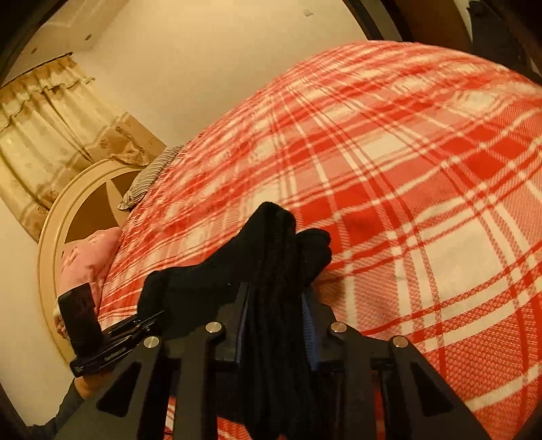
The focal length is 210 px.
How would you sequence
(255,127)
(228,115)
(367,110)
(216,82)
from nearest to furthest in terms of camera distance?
(367,110) → (255,127) → (228,115) → (216,82)

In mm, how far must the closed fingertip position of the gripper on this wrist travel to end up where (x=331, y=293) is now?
43

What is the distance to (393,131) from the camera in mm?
207

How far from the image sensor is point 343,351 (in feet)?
0.202

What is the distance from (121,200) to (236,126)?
1.136 m

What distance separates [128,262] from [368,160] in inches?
27.93

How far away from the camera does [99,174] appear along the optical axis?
1.085 metres

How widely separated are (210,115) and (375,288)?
2278 mm

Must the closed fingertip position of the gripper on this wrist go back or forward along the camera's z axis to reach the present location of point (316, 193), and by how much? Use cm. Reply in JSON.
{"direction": "forward", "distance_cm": 9.4}

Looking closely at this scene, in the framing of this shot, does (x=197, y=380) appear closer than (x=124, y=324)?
Yes

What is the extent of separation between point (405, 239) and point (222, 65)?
7.569 feet

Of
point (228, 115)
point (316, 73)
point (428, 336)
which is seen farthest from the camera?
point (228, 115)

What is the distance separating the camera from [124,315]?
0.377 m

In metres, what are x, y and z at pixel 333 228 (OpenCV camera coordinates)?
(0.053, -0.004, 0.178)

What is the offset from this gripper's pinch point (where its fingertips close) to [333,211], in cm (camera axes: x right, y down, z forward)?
(5.6, -5.6, 6.1)

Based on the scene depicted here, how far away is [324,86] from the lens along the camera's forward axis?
445 millimetres

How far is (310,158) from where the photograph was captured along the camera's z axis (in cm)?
27.6

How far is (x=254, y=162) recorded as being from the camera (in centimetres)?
38.5

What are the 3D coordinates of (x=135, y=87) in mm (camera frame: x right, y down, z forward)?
(-1511, -1589, 1460)

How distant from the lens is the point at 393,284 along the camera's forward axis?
0.371ft

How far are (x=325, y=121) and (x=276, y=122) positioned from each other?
0.165 meters

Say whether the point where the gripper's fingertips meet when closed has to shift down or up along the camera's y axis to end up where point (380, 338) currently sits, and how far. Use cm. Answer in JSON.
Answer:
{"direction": "down", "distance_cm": 2.6}

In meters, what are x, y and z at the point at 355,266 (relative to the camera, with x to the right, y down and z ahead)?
(0.060, 0.025, 0.141)

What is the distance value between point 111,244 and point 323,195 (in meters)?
1.030

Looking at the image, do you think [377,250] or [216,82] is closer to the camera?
[377,250]

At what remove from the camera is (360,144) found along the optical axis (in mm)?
231

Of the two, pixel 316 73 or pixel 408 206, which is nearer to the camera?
pixel 408 206
